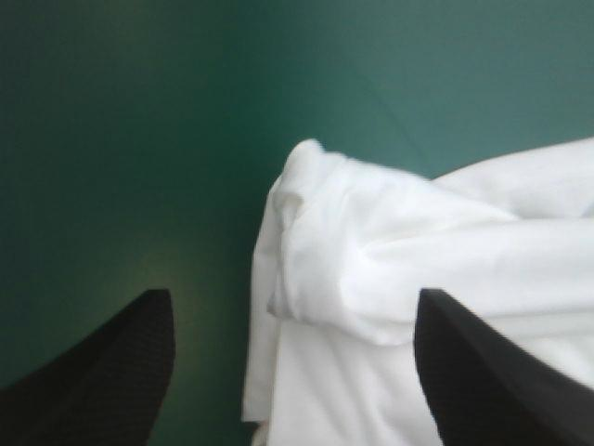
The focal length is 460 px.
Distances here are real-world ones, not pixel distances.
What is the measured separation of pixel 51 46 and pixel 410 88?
0.192 meters

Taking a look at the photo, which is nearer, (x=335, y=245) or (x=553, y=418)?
(x=553, y=418)

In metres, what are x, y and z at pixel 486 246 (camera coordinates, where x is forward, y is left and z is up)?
(0.227, -0.095, -0.023)

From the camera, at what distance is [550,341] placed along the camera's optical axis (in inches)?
8.93

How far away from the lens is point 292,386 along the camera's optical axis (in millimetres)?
242

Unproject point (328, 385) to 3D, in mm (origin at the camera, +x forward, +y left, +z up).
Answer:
(240, -18, -96)

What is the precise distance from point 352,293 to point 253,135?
96 mm

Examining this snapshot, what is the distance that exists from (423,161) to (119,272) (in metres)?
0.172

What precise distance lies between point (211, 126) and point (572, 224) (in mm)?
185

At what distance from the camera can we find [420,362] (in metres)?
0.115

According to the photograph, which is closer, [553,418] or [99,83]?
[553,418]

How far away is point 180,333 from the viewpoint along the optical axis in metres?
0.249

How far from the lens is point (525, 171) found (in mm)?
223

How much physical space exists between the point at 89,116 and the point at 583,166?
9.91 inches

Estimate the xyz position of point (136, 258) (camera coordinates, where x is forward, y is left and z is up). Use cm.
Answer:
(25.0, 8.5, -3.2)

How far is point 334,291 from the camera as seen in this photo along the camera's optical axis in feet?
0.757

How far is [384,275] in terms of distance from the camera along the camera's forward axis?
0.766 ft

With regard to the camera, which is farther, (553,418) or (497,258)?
(497,258)

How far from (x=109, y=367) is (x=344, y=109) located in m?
0.179

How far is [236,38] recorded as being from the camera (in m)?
0.241

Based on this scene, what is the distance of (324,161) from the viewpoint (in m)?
0.237
